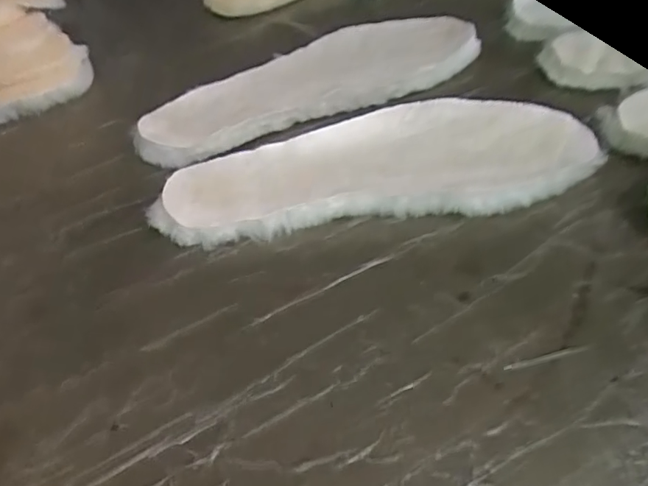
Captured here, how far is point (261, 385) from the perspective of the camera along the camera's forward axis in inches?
10.95

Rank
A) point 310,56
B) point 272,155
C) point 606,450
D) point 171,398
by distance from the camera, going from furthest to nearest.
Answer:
1. point 310,56
2. point 272,155
3. point 171,398
4. point 606,450

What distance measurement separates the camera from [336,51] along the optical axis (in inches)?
18.46

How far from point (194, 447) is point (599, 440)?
18.4 centimetres

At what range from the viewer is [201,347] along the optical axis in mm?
297

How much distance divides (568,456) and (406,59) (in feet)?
1.010

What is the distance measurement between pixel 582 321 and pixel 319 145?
0.636 ft

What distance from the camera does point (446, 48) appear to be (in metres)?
0.448

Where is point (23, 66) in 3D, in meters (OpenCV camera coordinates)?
(-0.251, -0.147, 0.463)

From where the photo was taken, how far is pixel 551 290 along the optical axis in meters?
0.304

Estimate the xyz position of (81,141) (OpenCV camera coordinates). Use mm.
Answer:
(-191, -80, 436)

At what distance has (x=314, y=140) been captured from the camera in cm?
37.5

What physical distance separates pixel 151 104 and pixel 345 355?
270 millimetres

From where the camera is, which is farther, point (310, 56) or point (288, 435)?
point (310, 56)

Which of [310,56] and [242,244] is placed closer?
[242,244]

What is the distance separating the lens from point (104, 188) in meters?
0.392

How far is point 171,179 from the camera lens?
37.0cm

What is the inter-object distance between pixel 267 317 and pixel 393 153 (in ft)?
0.463

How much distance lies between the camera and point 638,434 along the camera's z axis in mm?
248

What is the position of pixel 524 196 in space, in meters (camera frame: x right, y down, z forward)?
(0.123, -0.029, 0.341)

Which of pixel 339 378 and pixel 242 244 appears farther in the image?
pixel 242 244

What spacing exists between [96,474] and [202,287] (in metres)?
0.112

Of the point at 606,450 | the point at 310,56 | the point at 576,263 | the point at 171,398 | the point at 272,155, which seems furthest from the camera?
the point at 310,56
